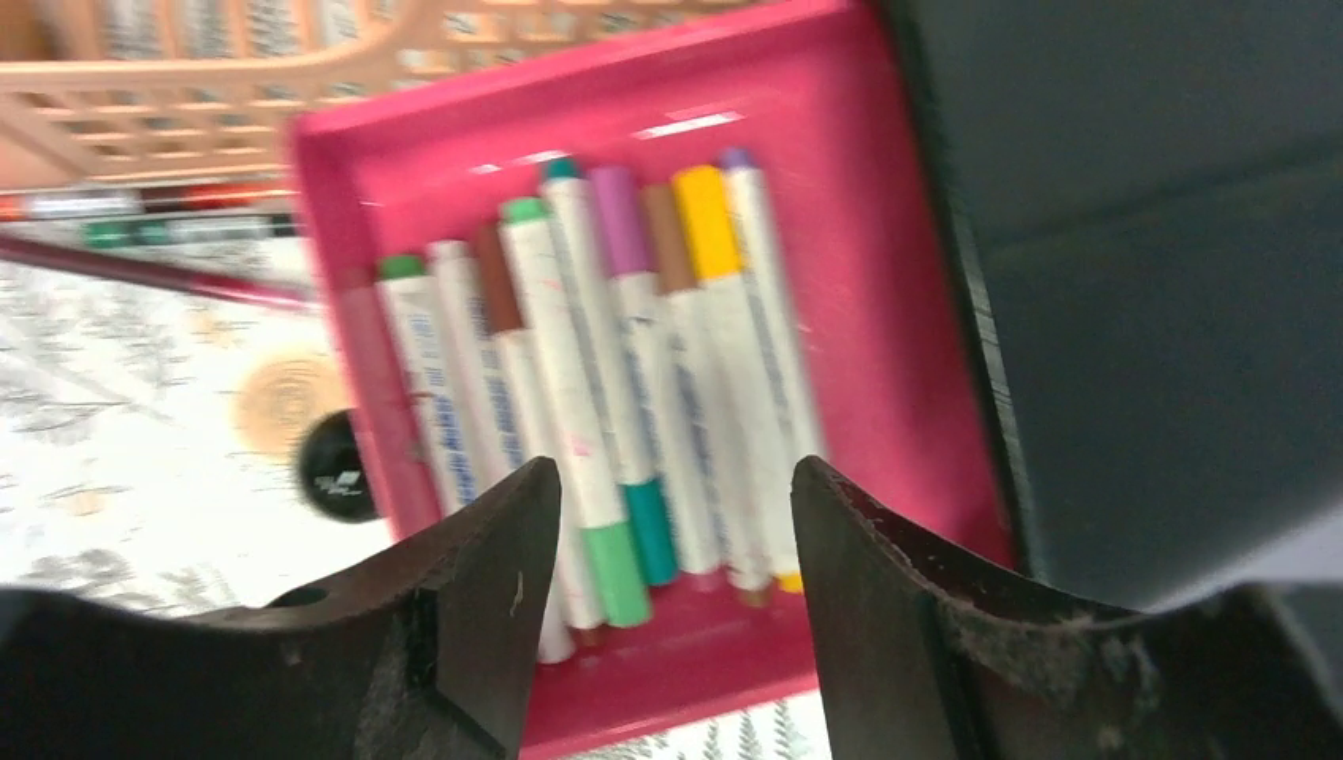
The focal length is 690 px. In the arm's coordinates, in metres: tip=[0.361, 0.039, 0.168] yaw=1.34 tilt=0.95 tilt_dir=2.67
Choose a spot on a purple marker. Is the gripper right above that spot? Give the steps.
Purple marker: pixel (645, 333)
Where the gripper would land: (628, 459)
Error right in the image: about 0.003 m
Error up in the image: about 0.034 m
Image right, in the arm's axes = (cos(yaw), sin(yaw)) = (cos(1.34), sin(1.34)) = (0.229, 0.973)
Image up, in the arm's axes = (-sin(yaw), cos(yaw)) = (-0.973, 0.229)
Move = error right * image right + error up * image up = 0.003 * (0.229, 0.973) + 0.034 * (-0.973, 0.229) = (-0.032, 0.011) m
Goal = tip + move = (0.361, 0.039) + (-0.032, 0.011) = (0.329, 0.050) m
Distance to move = sqrt((-0.032)^2 + 0.011^2) = 0.034 m
Lined up (within 0.02 m)? 0.034 >= 0.02, so no
